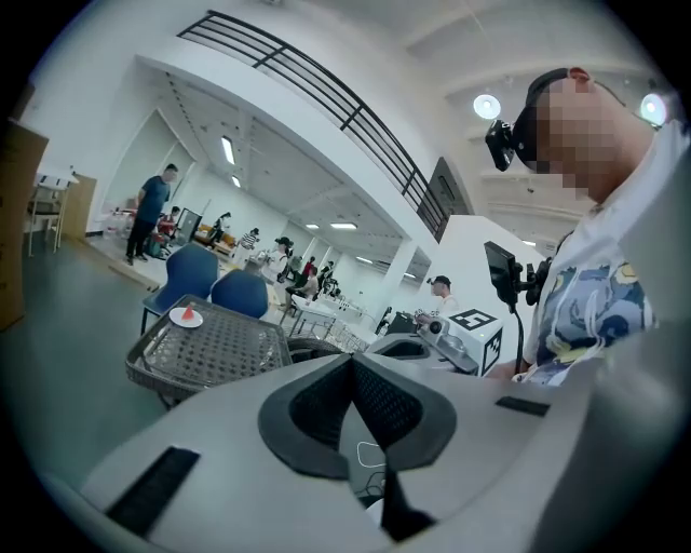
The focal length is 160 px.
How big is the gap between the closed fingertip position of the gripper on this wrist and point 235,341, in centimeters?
81.5

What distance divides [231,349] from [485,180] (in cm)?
660.8

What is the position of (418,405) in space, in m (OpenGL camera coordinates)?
(0.029, -0.056, -0.054)

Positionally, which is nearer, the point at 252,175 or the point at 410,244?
the point at 410,244

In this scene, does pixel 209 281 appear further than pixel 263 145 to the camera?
No

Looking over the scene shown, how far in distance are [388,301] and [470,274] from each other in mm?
1826

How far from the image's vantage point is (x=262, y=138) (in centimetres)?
219.2

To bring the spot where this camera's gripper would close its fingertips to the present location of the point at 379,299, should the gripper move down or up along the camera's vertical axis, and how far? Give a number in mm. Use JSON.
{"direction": "down", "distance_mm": 446}

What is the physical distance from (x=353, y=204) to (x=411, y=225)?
1340mm

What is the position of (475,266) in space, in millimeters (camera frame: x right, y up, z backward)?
(2633, 145, -2882)

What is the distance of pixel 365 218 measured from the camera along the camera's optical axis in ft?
12.535

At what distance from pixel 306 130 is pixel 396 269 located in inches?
104.19

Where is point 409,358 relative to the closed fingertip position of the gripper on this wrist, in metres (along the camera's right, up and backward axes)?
(0.067, -0.051, -0.071)

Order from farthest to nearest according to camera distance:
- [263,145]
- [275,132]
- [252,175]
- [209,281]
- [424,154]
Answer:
1. [252,175]
2. [424,154]
3. [263,145]
4. [275,132]
5. [209,281]

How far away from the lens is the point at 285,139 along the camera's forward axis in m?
2.083

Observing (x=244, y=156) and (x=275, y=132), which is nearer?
(x=275, y=132)

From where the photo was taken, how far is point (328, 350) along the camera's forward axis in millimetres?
1065

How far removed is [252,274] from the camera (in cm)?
121.2

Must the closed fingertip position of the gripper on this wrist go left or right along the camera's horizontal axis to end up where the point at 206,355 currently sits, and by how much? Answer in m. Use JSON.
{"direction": "left", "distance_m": 0.549}

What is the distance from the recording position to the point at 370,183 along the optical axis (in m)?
2.213

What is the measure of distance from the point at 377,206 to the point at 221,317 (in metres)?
2.486

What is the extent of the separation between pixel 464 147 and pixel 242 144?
5358mm

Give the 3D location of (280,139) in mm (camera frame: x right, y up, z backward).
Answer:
(-1114, 2182, -2109)

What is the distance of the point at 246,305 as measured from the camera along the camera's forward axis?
1139mm

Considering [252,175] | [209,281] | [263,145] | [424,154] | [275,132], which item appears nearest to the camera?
[209,281]

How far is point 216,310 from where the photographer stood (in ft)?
2.554

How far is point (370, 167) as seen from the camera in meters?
2.139
